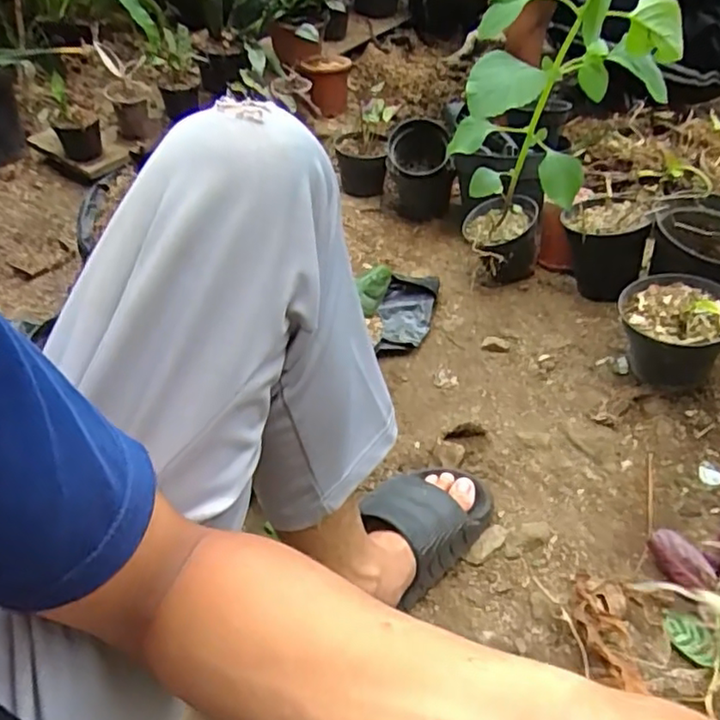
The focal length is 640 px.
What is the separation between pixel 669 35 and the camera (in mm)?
720

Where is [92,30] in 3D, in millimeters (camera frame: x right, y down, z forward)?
(-705, -877, 1737)

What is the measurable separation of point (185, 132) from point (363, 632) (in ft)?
0.903

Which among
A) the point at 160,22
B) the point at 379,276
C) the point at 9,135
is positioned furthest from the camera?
the point at 160,22

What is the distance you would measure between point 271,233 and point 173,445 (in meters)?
0.132

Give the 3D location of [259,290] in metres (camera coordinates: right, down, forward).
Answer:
(-0.056, -0.040, 0.369)

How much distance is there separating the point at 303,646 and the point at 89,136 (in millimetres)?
1291

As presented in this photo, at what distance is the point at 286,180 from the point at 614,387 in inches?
24.31

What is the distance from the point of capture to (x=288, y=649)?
0.865 ft

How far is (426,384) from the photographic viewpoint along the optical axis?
0.914 metres

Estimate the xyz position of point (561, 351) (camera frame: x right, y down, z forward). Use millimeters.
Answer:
(295, -12, 912)

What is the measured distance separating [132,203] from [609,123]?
117.7cm

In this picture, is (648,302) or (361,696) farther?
(648,302)

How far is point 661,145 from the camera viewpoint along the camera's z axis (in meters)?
1.190

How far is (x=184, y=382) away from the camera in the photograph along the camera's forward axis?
1.218 feet

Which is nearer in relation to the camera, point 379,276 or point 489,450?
point 489,450

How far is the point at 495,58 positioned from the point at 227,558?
62.7 cm

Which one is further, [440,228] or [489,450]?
[440,228]

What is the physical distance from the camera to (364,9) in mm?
1838

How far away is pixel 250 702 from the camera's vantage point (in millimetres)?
272

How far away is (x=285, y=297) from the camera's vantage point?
382 mm

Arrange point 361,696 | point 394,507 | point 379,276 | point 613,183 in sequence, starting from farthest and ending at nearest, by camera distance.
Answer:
1. point 613,183
2. point 379,276
3. point 394,507
4. point 361,696

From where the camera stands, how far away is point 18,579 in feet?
0.872
